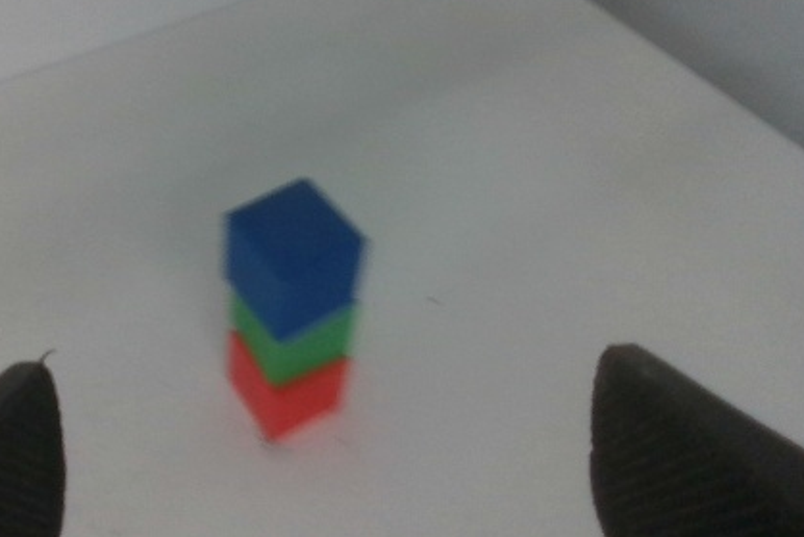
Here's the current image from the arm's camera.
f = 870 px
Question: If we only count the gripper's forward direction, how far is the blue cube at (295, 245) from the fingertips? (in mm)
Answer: approx. 265 millimetres

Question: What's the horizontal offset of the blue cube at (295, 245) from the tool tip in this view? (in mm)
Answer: left by 5 millimetres

